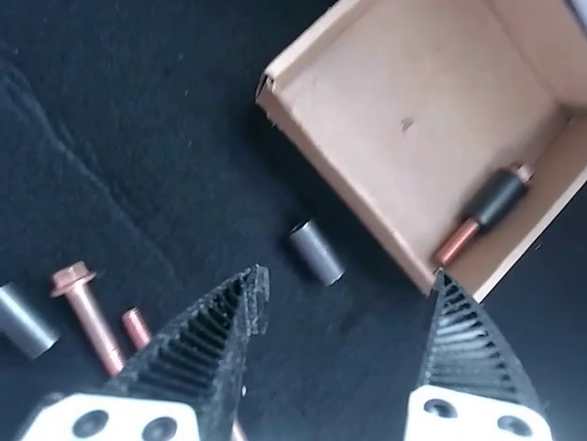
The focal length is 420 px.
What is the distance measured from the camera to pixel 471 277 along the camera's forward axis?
25.0 cm

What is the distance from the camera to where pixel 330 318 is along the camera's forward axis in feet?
0.84

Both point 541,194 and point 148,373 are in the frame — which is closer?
point 148,373

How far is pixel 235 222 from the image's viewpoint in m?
0.24

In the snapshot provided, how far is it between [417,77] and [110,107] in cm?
19.2

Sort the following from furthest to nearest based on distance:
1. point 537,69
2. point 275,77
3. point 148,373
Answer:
1. point 537,69
2. point 275,77
3. point 148,373

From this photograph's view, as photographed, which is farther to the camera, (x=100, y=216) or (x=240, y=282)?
(x=100, y=216)

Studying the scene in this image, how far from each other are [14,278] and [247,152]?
14.0cm

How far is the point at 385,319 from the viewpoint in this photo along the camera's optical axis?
0.26 metres

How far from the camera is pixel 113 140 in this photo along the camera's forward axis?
0.23m

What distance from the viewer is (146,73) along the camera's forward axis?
236 mm

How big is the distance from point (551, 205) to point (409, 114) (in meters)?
0.10

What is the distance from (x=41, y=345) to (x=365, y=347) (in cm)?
18.1

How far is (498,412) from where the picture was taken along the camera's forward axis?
0.241 feet

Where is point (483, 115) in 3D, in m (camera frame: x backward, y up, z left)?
(-0.287, 0.069, -0.132)

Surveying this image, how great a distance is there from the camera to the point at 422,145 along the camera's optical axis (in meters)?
0.28

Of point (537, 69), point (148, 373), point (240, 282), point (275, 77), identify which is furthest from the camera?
point (537, 69)

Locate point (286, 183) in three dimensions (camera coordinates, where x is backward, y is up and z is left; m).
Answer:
(-0.252, 0.020, 0.003)

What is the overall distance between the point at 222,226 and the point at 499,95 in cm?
21.0

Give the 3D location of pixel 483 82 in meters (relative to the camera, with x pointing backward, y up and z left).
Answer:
(-0.287, 0.091, -0.133)

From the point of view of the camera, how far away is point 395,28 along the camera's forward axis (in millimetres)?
274

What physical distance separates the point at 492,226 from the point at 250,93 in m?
0.18

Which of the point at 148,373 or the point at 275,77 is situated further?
the point at 275,77
